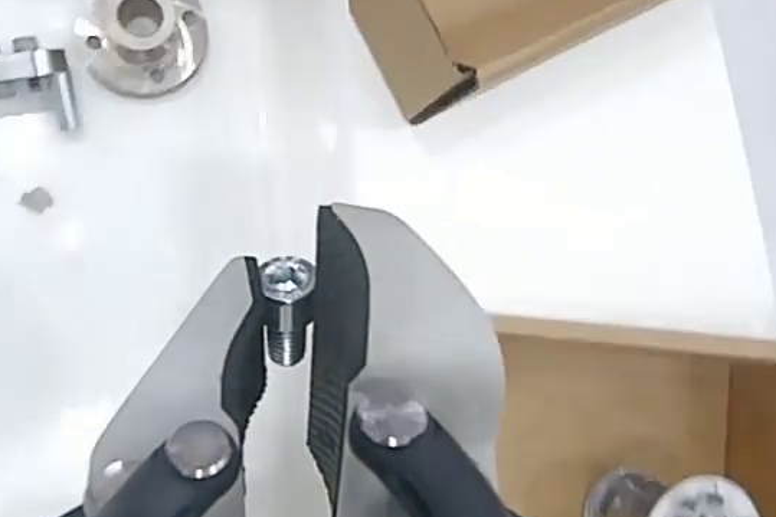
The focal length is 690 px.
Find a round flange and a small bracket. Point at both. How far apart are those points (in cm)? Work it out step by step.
Round flange: at (141, 32), depth ≈ 29.7 cm
Small bracket: at (20, 78), depth ≈ 28.2 cm
Difference in the image plane ≈ 5.1 cm
Depth difference = 29.7 − 28.2 = 1.5 cm
Total distance = √(difference in the image plane² + depth difference²) = √(5.1² + 1.5²) = 5.3 cm
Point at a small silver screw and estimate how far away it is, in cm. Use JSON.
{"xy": [291, 301], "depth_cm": 11.6}
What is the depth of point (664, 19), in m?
0.356
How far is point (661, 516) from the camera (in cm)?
27.1
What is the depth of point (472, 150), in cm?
33.0
